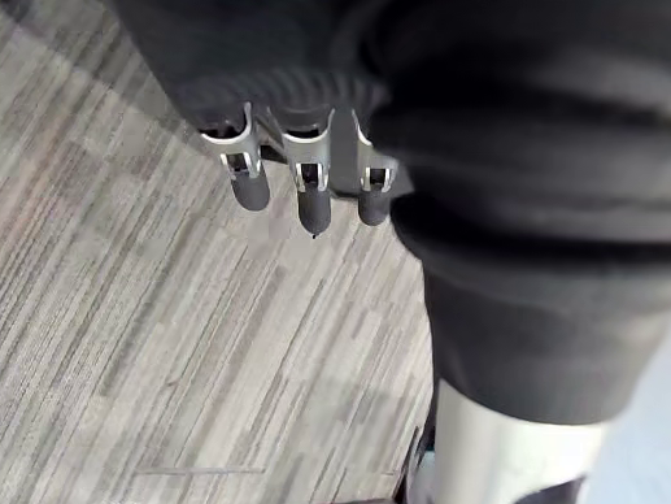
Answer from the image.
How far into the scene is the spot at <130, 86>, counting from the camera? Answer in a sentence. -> The camera is separated from the spot at <130, 86> by 23.0 inches.
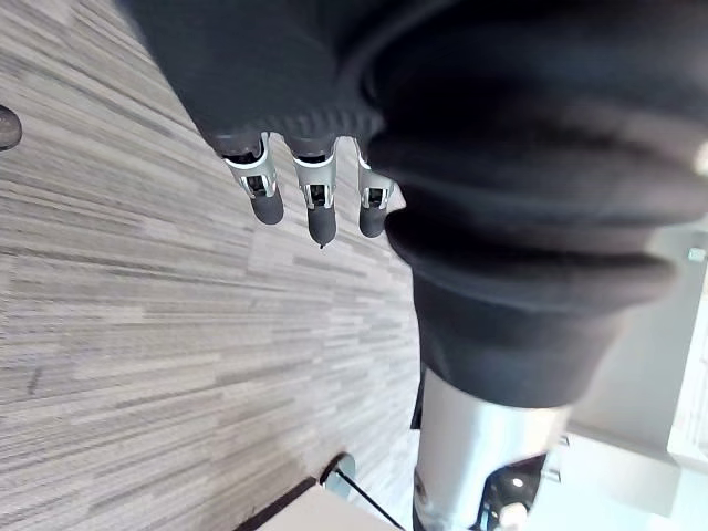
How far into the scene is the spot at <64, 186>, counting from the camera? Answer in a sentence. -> The camera is separated from the spot at <64, 186> by 19.4 inches.
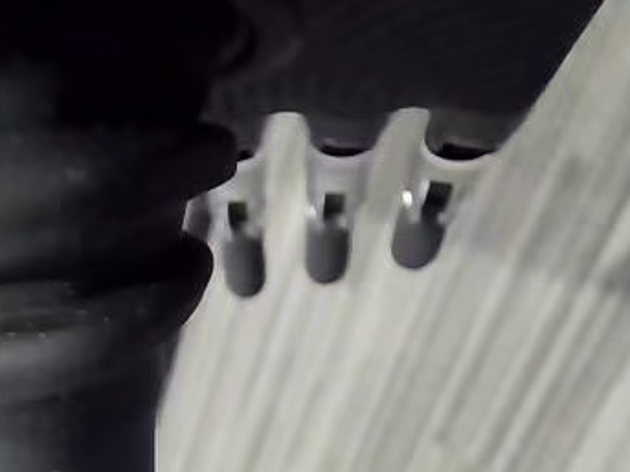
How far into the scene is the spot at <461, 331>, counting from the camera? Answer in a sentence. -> The camera is separated from the spot at <461, 331> by 20.2 inches.
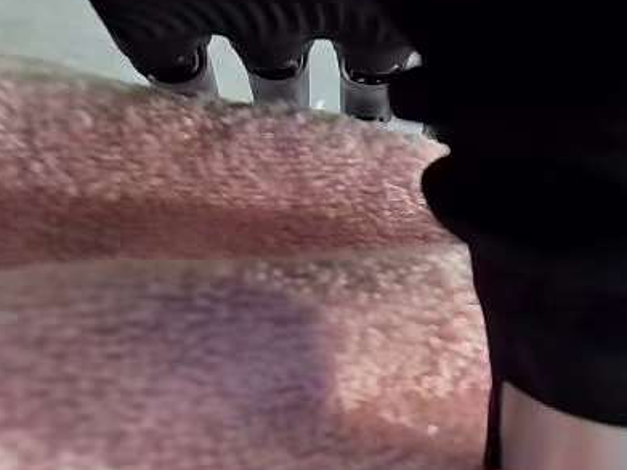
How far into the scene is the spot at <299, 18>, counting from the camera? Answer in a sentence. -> The camera is separated from the spot at <299, 18> by 3.3 inches.
